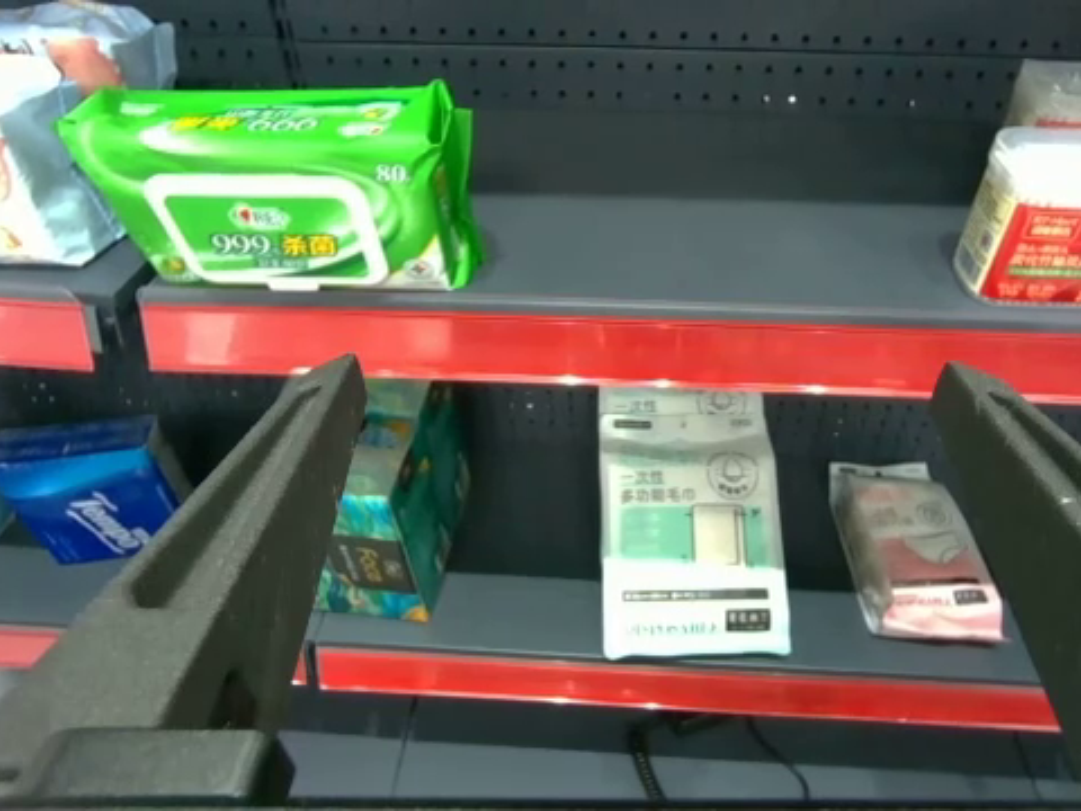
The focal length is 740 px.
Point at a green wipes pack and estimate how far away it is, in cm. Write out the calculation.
Position in the image: (291, 190)
Edge pixels: (104, 193), (466, 184)
Size in the image = sqrt((466 - 104)^2 + (193 - 184)^2) = 362 px
True size: about 18.6 cm
Depth = focal length * true size / size in the image = 740 * 18.6 / 362 = 38.0 cm
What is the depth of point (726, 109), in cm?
63.2
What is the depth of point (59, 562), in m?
0.824
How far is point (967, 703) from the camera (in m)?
0.687
